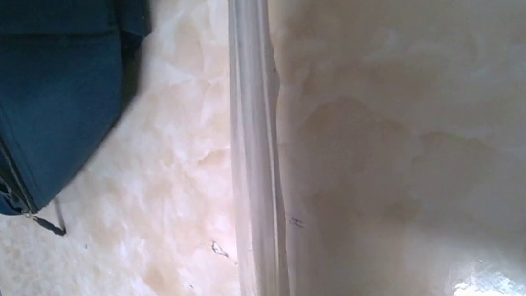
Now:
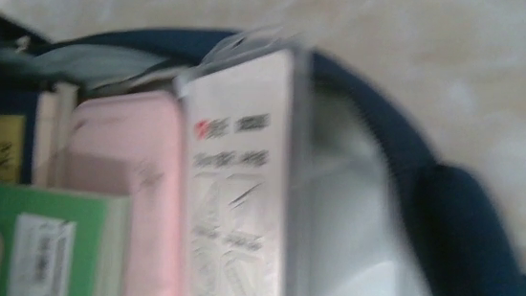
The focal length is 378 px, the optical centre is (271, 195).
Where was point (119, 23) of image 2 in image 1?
out of view
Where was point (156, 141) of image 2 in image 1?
out of view
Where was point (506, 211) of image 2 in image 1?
out of view
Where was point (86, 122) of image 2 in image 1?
out of view
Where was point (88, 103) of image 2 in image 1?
out of view
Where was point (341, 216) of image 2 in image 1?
out of view
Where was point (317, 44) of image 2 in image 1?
out of view
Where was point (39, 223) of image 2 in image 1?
out of view
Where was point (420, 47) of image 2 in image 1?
out of view
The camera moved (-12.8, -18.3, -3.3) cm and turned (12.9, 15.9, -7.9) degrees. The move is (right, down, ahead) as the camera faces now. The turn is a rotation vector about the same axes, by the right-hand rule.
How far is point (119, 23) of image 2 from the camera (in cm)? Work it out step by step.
In image 1: out of view, so can't triangulate
Depth by eye ≈ 29.1 cm
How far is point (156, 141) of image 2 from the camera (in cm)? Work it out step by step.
In image 1: out of view, so can't triangulate
Depth by eye ≈ 19.7 cm
